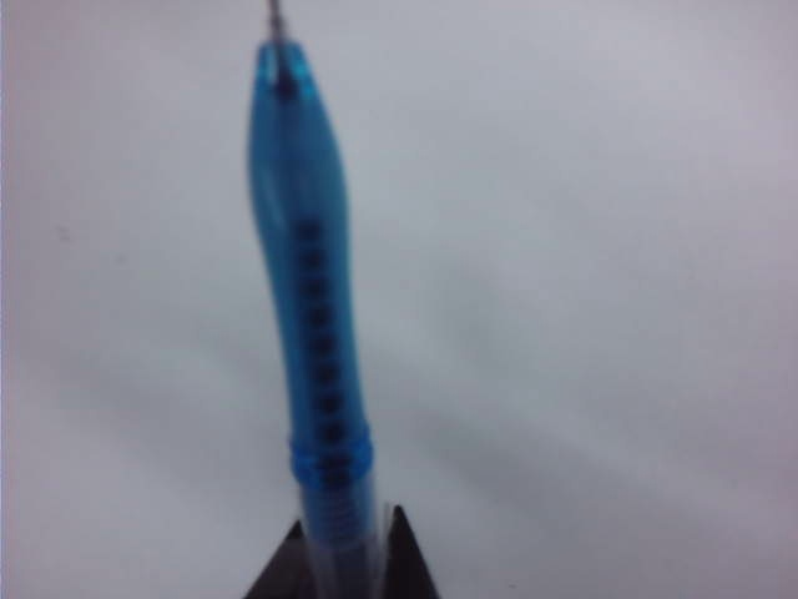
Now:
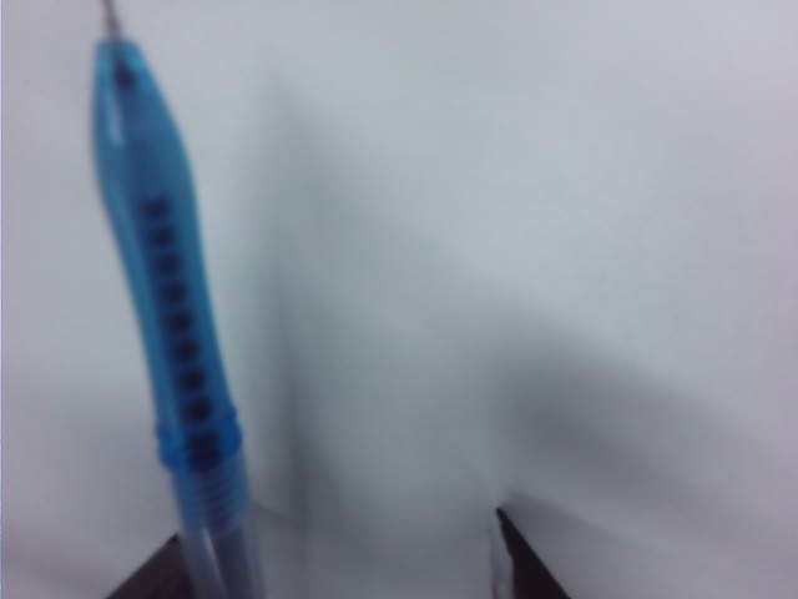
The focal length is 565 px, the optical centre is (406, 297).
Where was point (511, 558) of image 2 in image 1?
on the gripper
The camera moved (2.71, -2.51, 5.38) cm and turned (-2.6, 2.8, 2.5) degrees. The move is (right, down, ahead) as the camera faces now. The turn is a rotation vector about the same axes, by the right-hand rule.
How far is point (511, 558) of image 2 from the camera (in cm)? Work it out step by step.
Match in image 1: it moves with the camera, so can't triangulate
Estimated depth ≈ 8.7 cm
